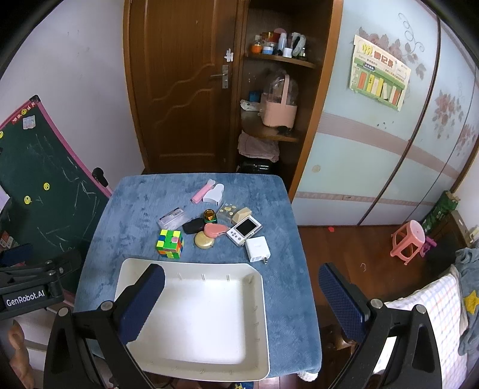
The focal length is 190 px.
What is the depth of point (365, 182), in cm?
101.2
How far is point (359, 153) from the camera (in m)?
0.853
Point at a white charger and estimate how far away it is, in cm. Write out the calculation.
Location: (257, 249)
Edges: (254, 237), (261, 260)
Apparent size = √((261 - 254)² + (260 - 237)²) = 24 px
Physical size ≈ 6.0 cm
Depth = focal length · physical size / apparent size = 190 · 6.0 / 24 = 47.5 cm
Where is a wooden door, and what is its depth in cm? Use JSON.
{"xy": [180, 90], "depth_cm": 108.8}
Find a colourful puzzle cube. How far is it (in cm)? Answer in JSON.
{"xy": [170, 243], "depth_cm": 41.6}
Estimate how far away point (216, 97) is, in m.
1.152
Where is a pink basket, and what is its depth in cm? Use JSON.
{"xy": [280, 111], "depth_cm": 83.1}
